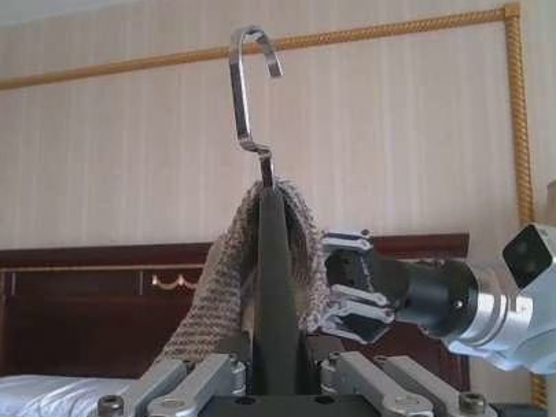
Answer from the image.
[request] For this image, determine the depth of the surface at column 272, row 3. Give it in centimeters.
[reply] 219.6 centimeters
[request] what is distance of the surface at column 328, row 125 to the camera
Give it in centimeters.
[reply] 206.2 centimeters
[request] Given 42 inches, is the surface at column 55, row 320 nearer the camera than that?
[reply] no
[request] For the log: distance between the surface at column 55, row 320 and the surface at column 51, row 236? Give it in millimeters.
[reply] 367 millimeters
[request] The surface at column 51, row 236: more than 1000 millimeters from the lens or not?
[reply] yes
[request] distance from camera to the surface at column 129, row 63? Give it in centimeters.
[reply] 231.1 centimeters
